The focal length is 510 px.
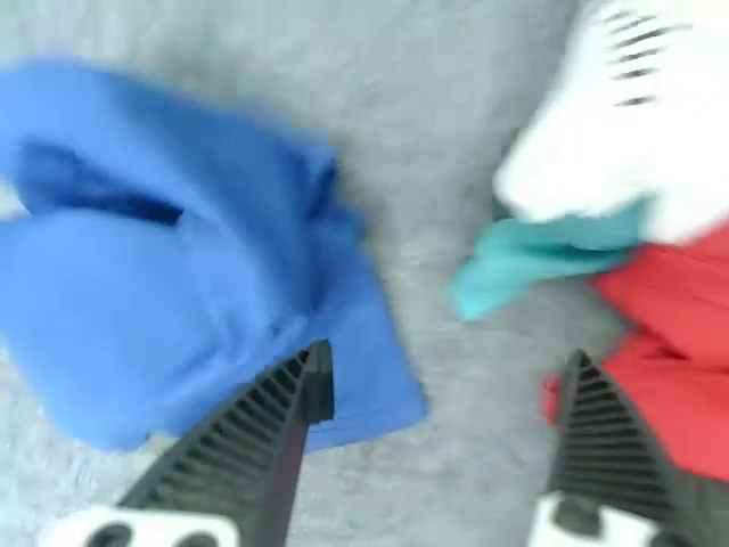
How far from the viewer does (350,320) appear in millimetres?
252

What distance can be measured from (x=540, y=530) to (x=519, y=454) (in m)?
0.199

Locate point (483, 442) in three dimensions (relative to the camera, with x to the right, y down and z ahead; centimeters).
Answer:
(6.1, 8.4, 25.7)

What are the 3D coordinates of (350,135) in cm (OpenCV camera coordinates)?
(-0.6, -6.8, 25.2)

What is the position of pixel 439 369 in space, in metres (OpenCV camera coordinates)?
(0.038, 0.048, 0.257)

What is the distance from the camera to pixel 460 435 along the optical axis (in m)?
0.258

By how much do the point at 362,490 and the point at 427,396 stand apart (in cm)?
5.8

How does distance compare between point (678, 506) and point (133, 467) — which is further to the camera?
point (133, 467)

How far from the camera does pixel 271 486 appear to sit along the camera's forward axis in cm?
8.6

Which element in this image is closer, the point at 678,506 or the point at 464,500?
the point at 678,506

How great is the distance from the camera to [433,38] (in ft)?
0.813

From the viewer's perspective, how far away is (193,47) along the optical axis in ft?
0.822

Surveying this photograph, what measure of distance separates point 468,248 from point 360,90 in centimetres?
9.3

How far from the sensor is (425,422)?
0.258 m

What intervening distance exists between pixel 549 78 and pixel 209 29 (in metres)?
0.166

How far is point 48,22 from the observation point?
252mm

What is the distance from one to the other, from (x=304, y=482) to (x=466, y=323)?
114 mm

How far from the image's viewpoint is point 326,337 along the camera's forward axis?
0.250m

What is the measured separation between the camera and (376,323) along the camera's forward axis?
0.830ft

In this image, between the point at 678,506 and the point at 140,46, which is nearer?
the point at 678,506

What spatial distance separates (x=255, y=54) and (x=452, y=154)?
0.107 meters
